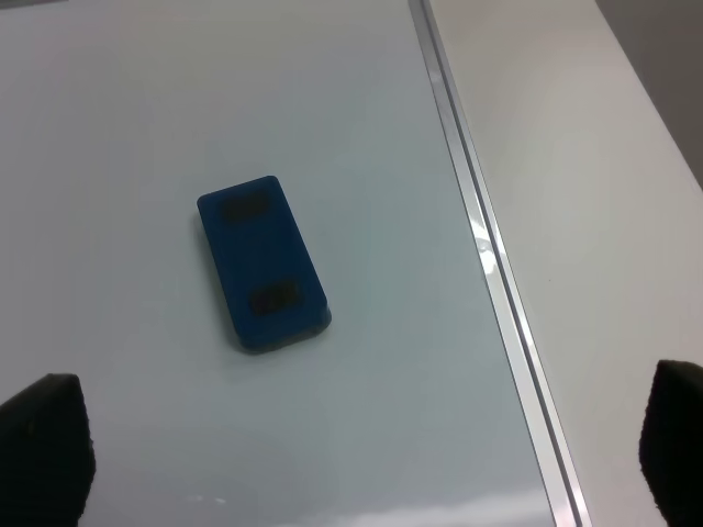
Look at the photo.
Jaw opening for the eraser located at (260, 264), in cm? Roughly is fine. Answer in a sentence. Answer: Measured across, the eraser located at (260, 264) comes to 6 cm.
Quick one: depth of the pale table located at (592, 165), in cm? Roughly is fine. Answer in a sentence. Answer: The pale table located at (592, 165) sits 47 cm from the camera.
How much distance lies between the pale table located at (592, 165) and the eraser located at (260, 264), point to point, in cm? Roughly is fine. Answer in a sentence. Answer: The actual distance between the pale table located at (592, 165) and the eraser located at (260, 264) is close to 24 cm.
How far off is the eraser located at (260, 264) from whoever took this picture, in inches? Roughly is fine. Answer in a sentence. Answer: The eraser located at (260, 264) appears at a camera distance of 16 in.
